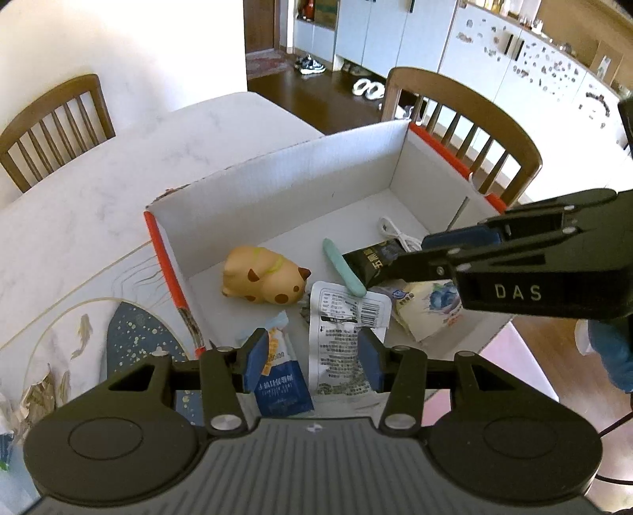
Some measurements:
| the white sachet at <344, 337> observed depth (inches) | 9.1 |
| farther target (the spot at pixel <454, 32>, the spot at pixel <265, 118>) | spot at pixel <454, 32> |
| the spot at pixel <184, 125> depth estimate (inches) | 17.1 |
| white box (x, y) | <277, 186> |
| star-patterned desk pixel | No star-patterned desk in this image |
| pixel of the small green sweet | Not in this picture |
